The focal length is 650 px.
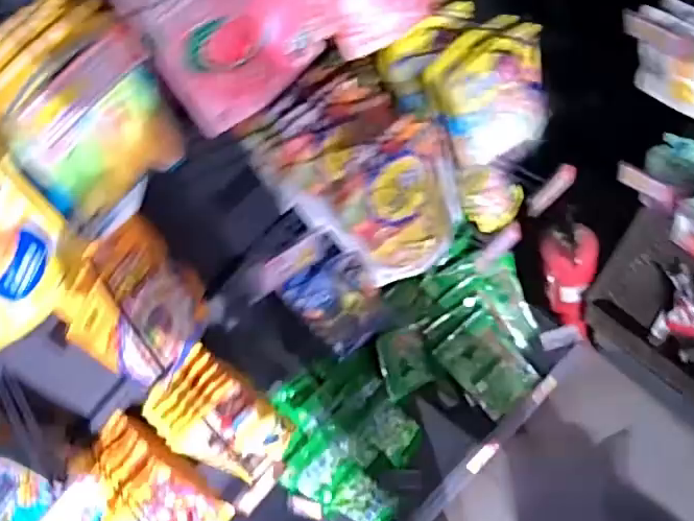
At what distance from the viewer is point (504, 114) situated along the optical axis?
36.42 inches

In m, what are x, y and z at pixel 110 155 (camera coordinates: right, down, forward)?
(-0.261, -0.120, 0.671)

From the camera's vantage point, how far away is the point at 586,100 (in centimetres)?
171.5

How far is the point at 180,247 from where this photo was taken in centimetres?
99.8

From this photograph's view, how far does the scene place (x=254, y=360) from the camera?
1.371 m

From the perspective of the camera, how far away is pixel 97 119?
2.074ft

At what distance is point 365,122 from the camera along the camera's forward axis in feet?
3.036

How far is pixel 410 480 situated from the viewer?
1422 millimetres

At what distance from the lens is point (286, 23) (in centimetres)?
73.1

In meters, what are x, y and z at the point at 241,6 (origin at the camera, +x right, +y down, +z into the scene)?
(-0.124, -0.284, 0.673)

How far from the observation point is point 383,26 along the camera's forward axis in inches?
28.37

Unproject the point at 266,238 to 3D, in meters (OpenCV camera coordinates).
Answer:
(-0.145, -0.040, 1.149)
